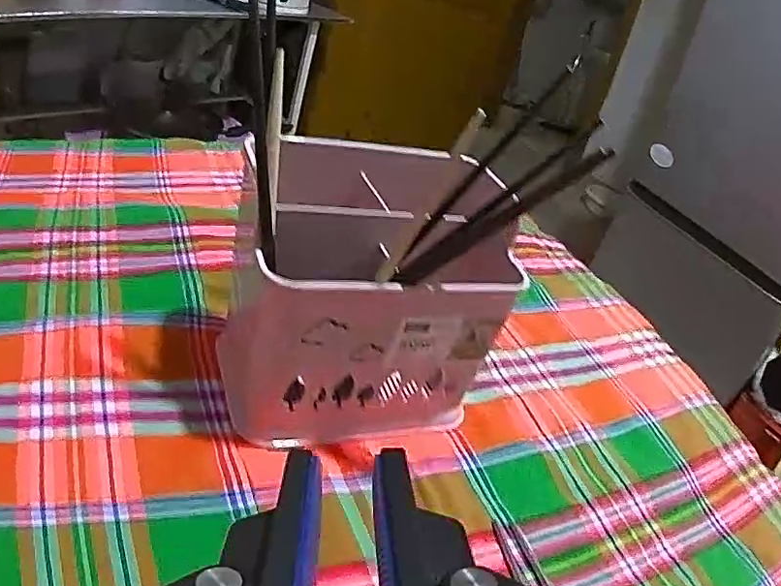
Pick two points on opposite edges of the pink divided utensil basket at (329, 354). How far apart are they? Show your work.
Real size ≈ 17.2 cm
Edge pixels: (357, 438), (391, 147)
Size in the image = √((391 − 357)² + (438 − 147)²) = 293 px
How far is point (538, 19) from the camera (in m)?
3.39
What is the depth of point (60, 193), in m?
0.48
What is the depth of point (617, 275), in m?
1.32
